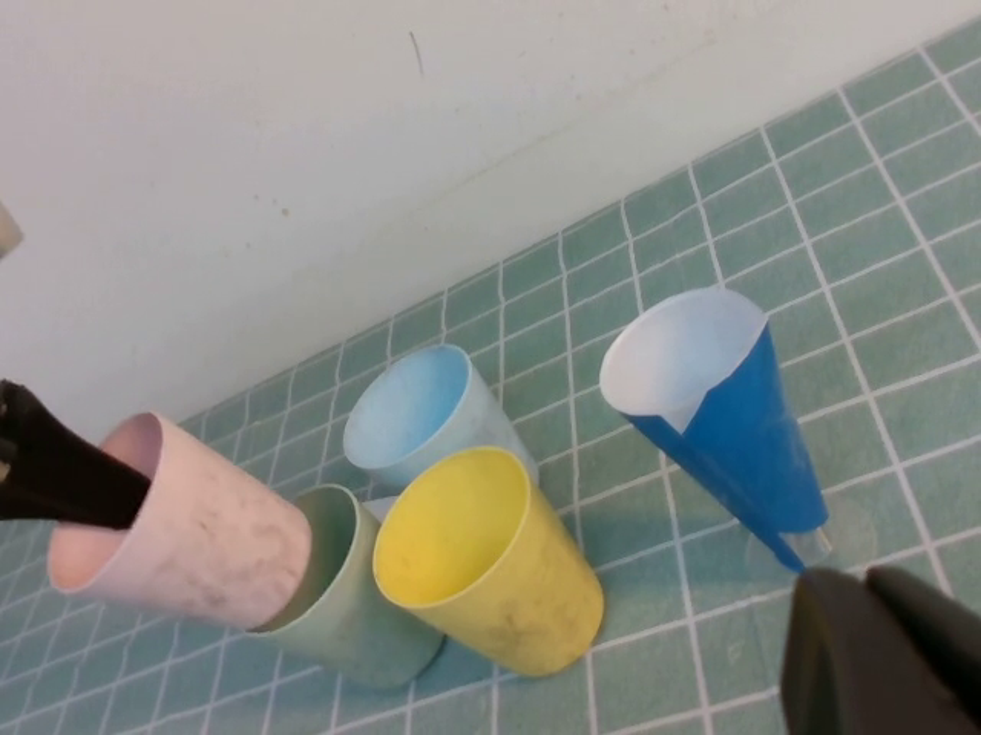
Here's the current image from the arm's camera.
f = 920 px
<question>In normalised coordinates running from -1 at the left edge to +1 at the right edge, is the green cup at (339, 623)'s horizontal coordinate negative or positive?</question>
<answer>negative</answer>
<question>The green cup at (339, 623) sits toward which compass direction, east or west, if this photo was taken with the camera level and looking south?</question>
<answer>east</answer>
